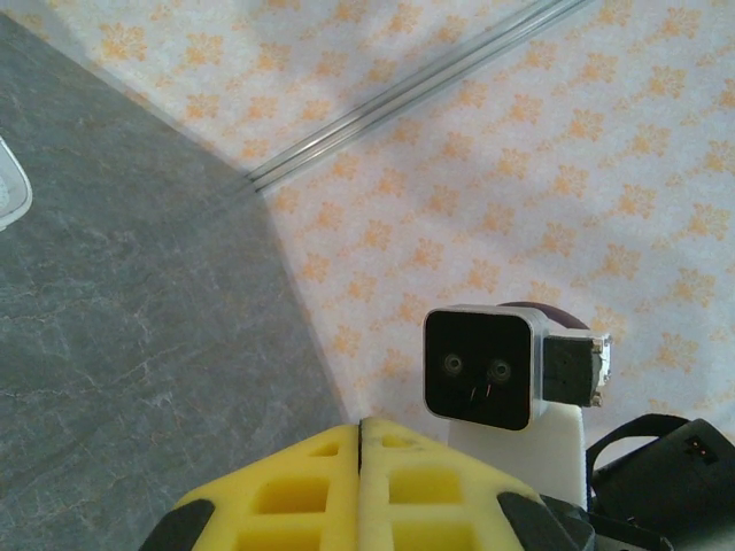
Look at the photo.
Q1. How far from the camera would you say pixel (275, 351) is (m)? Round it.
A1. The z-distance from the camera to pixel (275, 351) is 0.58 m.

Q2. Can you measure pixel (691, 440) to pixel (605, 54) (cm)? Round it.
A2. The vector from pixel (691, 440) to pixel (605, 54) has a length of 70 cm.

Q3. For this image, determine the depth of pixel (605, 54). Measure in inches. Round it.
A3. The estimated depth of pixel (605, 54) from the camera is 28 in.

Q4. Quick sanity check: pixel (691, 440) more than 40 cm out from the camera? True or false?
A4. false

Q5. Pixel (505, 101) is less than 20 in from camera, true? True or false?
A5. false

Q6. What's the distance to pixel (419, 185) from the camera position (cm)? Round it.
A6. Along the camera's viewing axis, pixel (419, 185) is 76 cm out.

